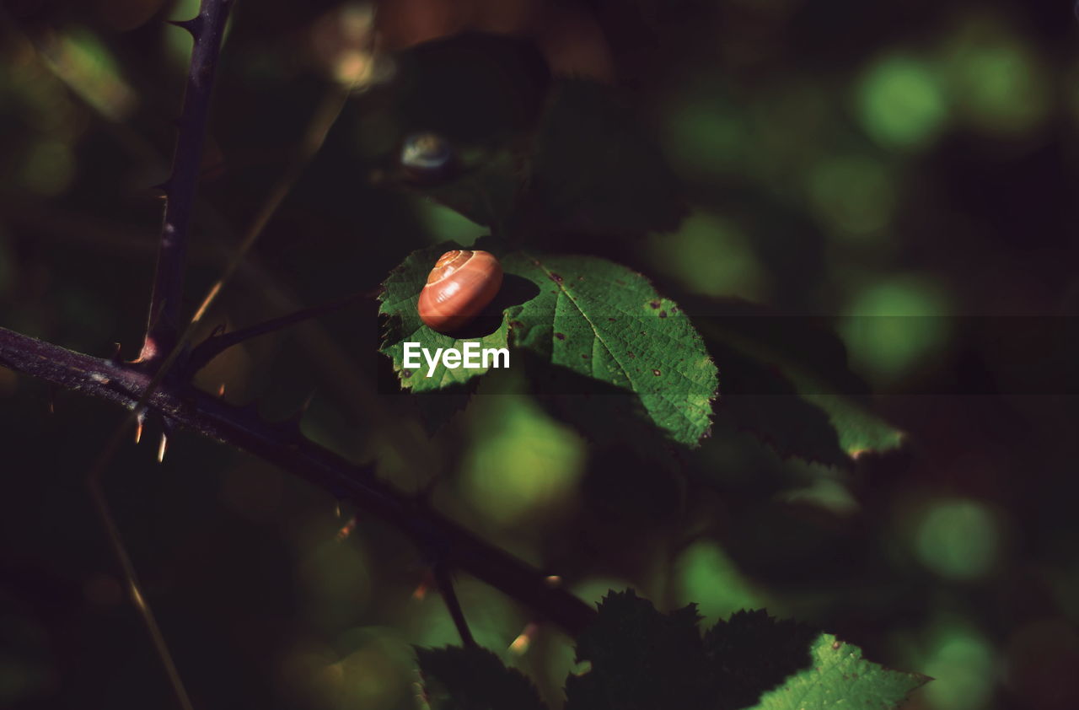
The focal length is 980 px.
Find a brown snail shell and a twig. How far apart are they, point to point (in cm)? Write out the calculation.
Brown snail shell: pixel (458, 288), depth ≈ 18.2 cm
Twig: pixel (262, 328), depth ≈ 18.1 cm
Gap across the image ≈ 3.7 cm
Depth gap = 18.2 - 18.1 = 0.1 cm
Straight-line distance = sqrt(gap across the image^2 + depth gap^2) = sqrt(3.7^2 + 0.1^2) = 3.7 cm
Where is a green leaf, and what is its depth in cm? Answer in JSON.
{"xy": [570, 335], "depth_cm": 19.1}
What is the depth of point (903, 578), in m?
0.28
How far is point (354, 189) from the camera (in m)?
0.27
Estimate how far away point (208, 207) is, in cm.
27.2
